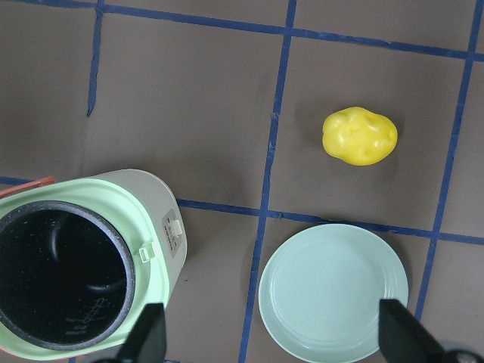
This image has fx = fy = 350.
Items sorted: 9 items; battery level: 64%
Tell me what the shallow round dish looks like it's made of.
It looks like smooth plastic or ceramic.
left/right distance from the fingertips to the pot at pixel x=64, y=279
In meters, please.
0.209 m to the left
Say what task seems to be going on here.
The gripper seems to be about to move a lumpy item among the containers on the surface.
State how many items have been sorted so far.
So far, 9 items have been sorted.
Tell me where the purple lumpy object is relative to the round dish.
It's yellow, not purple, and above the dish.
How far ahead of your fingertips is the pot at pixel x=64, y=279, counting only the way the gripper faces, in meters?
0.217 m
